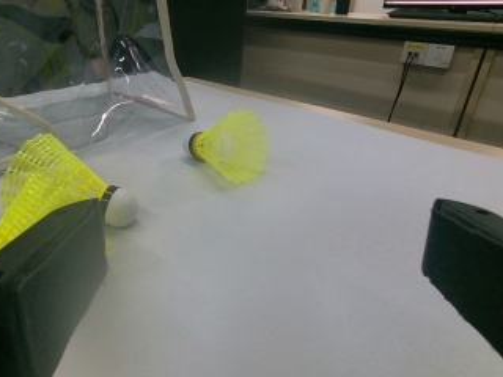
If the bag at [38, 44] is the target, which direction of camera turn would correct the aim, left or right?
left

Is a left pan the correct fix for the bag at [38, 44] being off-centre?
yes

